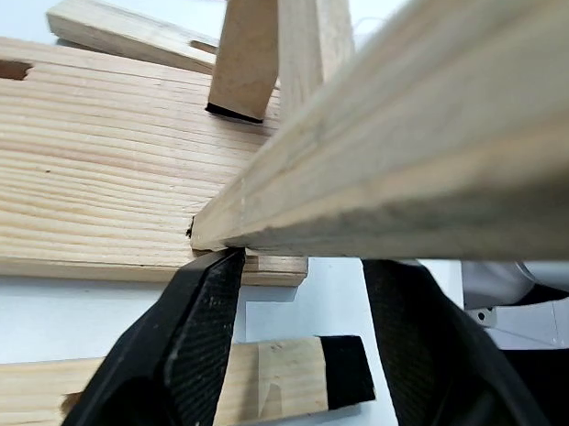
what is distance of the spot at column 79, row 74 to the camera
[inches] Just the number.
6.6
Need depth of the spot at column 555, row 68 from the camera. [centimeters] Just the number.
2.7
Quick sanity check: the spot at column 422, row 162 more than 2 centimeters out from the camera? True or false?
True.
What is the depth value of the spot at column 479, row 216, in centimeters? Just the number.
3.2
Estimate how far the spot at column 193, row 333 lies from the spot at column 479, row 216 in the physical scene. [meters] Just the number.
0.057
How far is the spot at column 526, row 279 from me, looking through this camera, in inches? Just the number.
9.3
